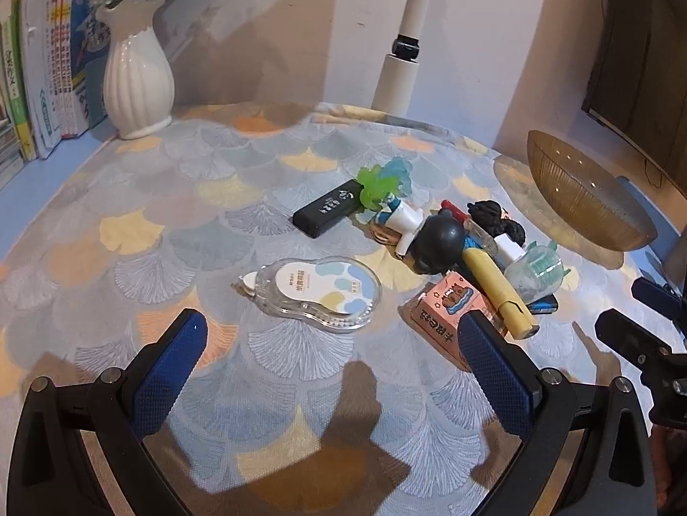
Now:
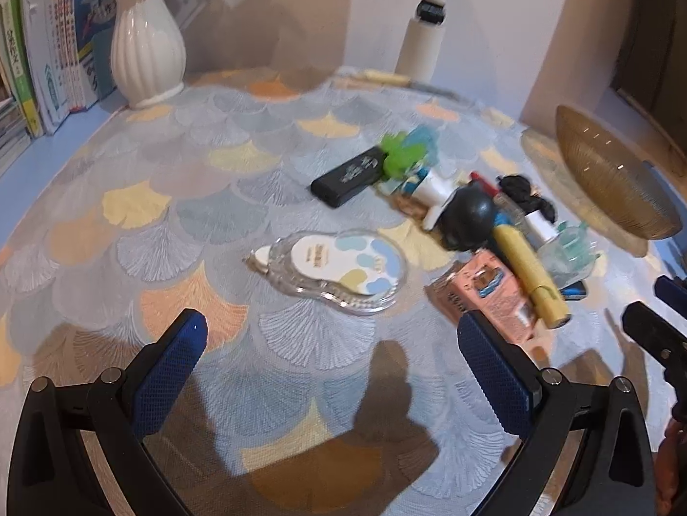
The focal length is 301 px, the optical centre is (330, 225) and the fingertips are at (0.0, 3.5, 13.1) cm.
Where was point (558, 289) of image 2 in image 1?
[525, 303]
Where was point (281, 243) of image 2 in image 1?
[266, 269]
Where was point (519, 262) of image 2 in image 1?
[487, 281]
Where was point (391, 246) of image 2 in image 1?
[366, 271]
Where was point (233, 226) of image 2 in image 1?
[222, 254]
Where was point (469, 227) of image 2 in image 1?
[439, 251]
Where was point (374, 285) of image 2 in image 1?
[351, 306]
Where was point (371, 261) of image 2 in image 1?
[348, 285]
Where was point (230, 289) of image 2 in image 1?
[221, 311]
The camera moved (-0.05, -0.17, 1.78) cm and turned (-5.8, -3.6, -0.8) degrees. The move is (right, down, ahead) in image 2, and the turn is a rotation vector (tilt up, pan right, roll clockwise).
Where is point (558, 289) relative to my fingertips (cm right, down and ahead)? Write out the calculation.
Same point in image 1: (525, 303)
Lens distortion: too large to triangulate
Depth by eye ≈ 15.1 cm
Right of the camera ≈ 14.8 cm
Down from the camera ≈ 4.2 cm
Offset = (right, down, depth) - fingertips = (14.8, 4.2, 15.1) - (0.0, 3.5, 13.1) = (14.8, 0.7, 2.0) cm
Between the fingers? no
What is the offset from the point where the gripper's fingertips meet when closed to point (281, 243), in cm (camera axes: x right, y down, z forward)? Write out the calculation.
Same point in image 1: (266, 269)
Lens distortion: small
With the camera's turn undone = (266, 269) rotated by (5.8, 3.6, 0.8) degrees = (286, 237)
Shift in y = 237 - 243 = -6 px, too small to triangulate
Depth by eye ≈ 16.8 cm
Right of the camera = (x - centre x) * depth / focal length = (281 - 330) * 16.8 / 301 = -2.7 cm
Down from the camera = (y - centre y) * depth / focal length = (243 - 225) * 16.8 / 301 = 1.0 cm
Offset = (right, down, depth) - fingertips = (-2.7, 1.0, 16.8) - (0.0, 3.5, 13.1) = (-2.7, -2.5, 3.7) cm
Between the fingers? no
